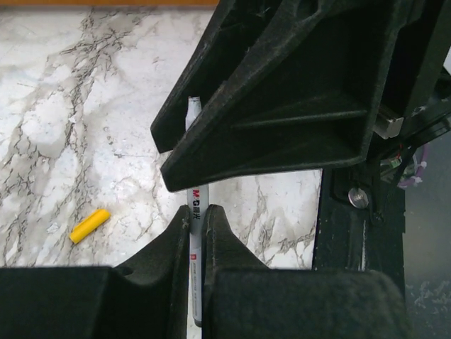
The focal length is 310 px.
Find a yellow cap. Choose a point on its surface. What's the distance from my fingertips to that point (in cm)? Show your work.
Where the fingertips would meet: at (200, 212), depth ≈ 14.9 cm
Yellow cap: at (92, 222), depth ≈ 29.6 cm
Ahead = object depth − fingertip depth = 29.6 − 14.9 = 14.7 cm
Right of the fingertips ≈ -11.1 cm
Down from the fingertips ≈ 2.7 cm
Total distance = √(ahead² + right² + down²) = √(14.7² + (-11.1)² + 2.7²) = 18.6 cm
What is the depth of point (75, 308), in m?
0.031
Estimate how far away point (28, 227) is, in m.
0.288
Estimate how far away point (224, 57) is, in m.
0.128
